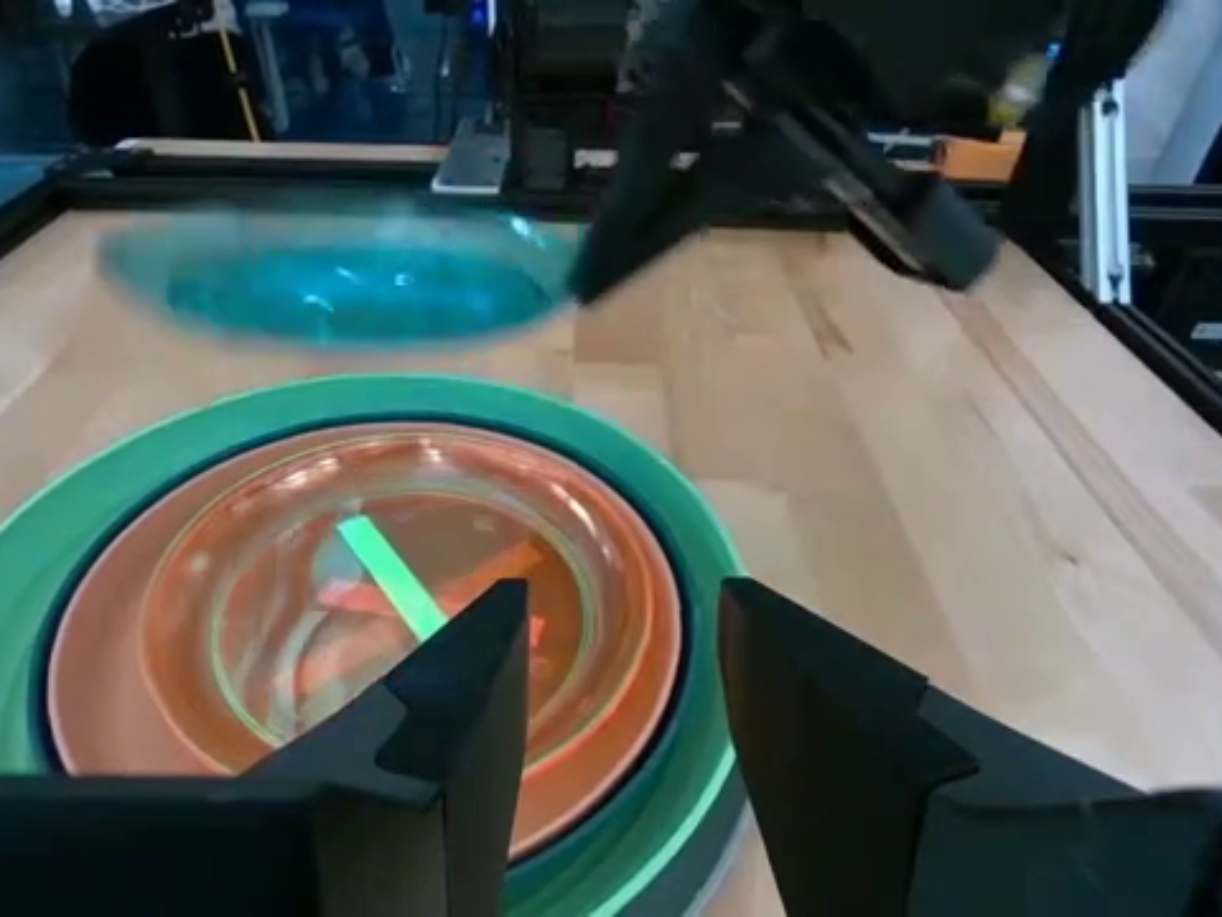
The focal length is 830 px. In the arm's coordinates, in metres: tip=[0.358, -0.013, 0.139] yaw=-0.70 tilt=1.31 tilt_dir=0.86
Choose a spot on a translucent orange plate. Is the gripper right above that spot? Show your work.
Translucent orange plate: at (360, 625)
Spot straight below the gripper: below the picture
Gap right in the picture ≈ -0.066 m
Gap up in the picture ≈ 0.113 m
Picture right, in the arm's axes = (cos(yaw), sin(yaw)) = (cos(-0.70), sin(-0.70)) = (0.765, -0.644)
Picture up, in the arm's axes = (-sin(yaw), cos(yaw)) = (0.644, 0.765)
Move = gap right · picture right + gap up · picture up = -0.066 · (0.765, -0.644) + 0.113 · (0.644, 0.765) = (0.022, 0.129) m
Target = tip + move = (0.358, -0.013) + (0.022, 0.129) = (0.380, 0.116) m
Length of the move = √(0.022² + 0.129²) = 0.131 m
Lined up (within 0.02 m)? 0.131 ≥ 0.02, so no
